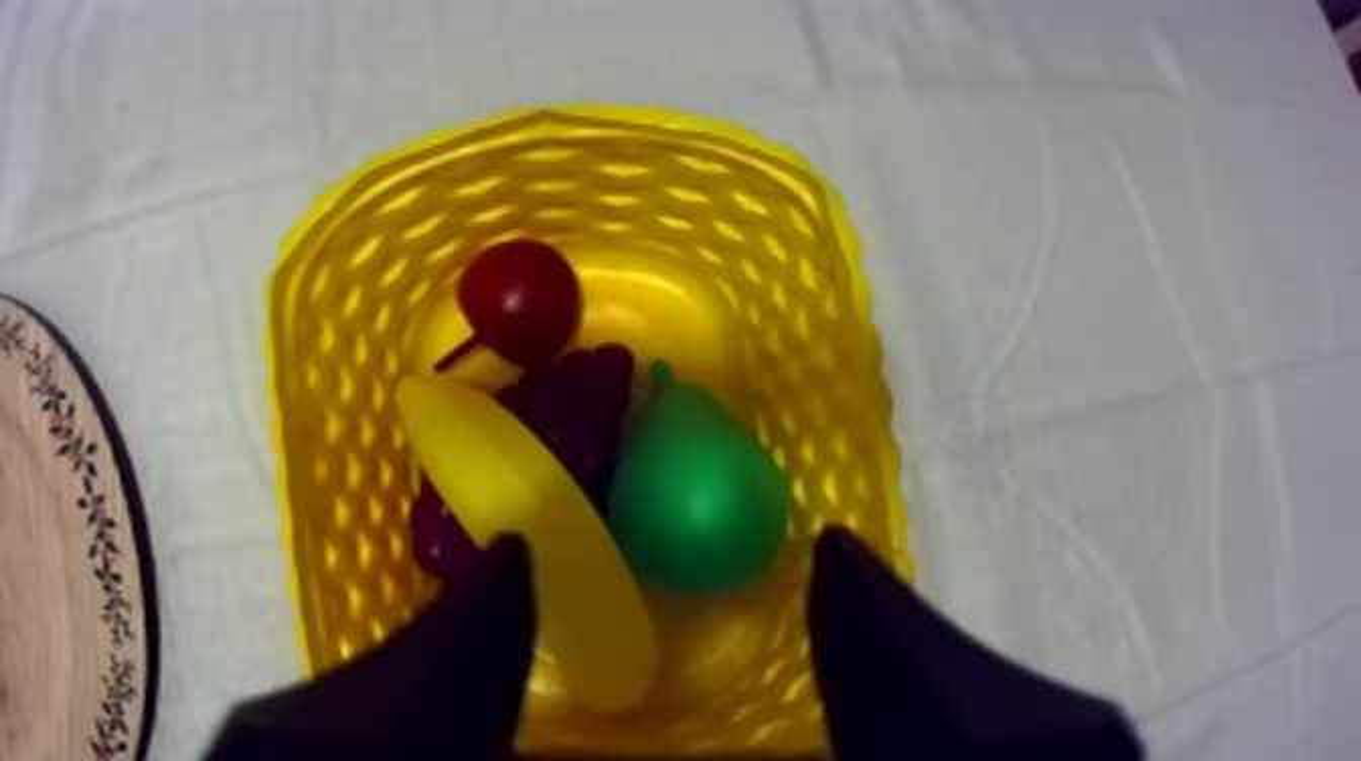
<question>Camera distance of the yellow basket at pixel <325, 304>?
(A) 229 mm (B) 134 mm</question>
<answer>(A) 229 mm</answer>
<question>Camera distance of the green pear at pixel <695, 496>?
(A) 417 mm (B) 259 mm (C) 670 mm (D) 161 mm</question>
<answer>(B) 259 mm</answer>
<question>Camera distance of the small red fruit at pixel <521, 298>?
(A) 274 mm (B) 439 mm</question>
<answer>(A) 274 mm</answer>
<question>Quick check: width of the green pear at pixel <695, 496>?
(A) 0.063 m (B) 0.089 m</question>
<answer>(A) 0.063 m</answer>
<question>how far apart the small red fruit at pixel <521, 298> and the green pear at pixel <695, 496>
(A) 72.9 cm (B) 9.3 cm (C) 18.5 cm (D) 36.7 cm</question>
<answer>(B) 9.3 cm</answer>
